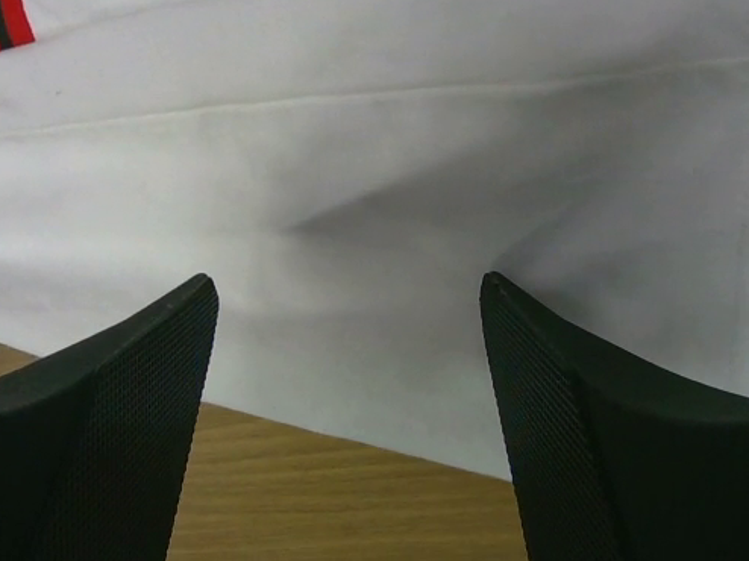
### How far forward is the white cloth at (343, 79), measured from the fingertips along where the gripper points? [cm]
3.6

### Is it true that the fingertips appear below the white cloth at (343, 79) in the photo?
yes

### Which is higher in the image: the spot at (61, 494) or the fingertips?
the fingertips

